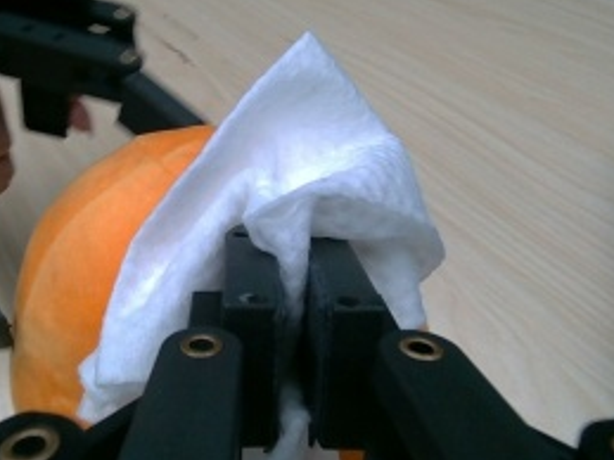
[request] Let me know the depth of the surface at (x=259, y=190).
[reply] roughly 9.5 centimeters
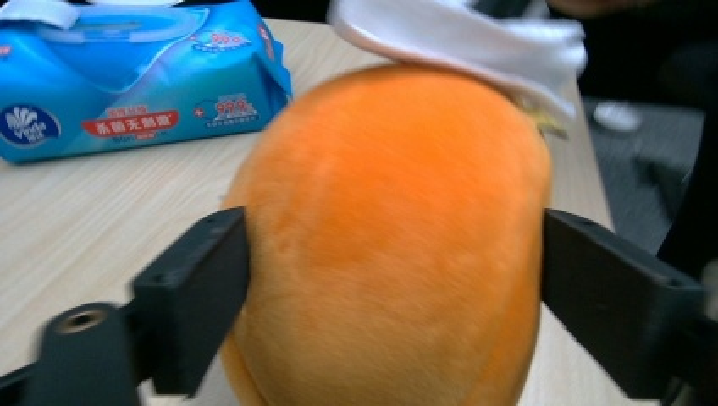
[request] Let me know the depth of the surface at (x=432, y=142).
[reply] roughly 8.1 centimeters
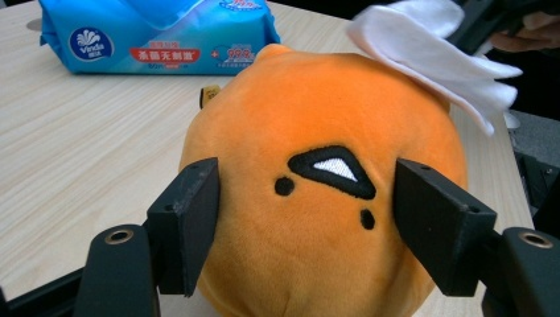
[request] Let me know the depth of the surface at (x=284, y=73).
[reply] roughly 9.9 centimeters
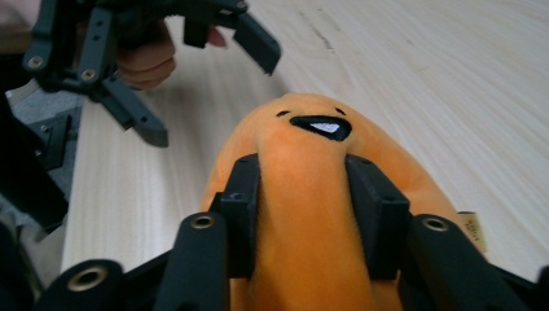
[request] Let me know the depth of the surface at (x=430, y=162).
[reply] roughly 20.8 centimeters
